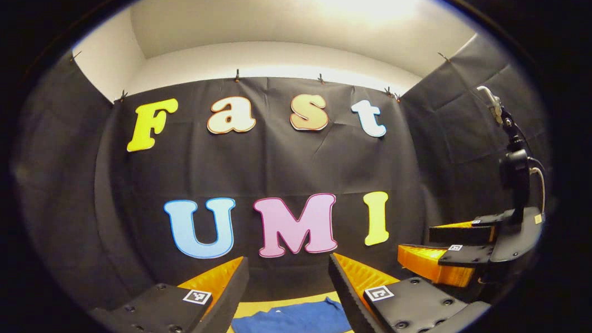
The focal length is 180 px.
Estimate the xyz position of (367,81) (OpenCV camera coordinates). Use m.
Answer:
(0.530, -0.716, 1.099)

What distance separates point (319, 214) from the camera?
2.491 ft

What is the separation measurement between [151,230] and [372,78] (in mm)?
1771

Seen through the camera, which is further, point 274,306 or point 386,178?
point 386,178

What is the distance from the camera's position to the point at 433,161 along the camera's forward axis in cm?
83.8

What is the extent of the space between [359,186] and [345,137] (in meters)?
0.294

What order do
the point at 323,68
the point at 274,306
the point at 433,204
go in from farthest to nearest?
the point at 323,68, the point at 433,204, the point at 274,306

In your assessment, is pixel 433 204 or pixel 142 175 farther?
pixel 433 204

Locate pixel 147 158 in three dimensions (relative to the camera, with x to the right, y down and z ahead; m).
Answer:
(-0.743, -0.065, 0.673)

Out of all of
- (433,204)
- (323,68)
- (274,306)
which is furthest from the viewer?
(323,68)

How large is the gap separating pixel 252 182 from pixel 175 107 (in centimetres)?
65.2

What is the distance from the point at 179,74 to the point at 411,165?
1.634 metres

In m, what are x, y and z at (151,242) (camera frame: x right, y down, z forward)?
(-0.698, 0.400, 0.577)

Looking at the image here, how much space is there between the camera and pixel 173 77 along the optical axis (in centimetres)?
85.0

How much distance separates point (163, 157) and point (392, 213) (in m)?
1.220

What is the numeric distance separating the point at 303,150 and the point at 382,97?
29.90 inches

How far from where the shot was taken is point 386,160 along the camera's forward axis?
2.978ft

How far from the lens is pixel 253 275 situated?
2.128ft

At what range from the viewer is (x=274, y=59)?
39.55 inches

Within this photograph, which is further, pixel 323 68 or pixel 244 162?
pixel 323 68

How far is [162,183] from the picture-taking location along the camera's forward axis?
665 mm

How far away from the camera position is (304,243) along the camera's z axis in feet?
2.372

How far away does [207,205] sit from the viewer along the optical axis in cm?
68.8
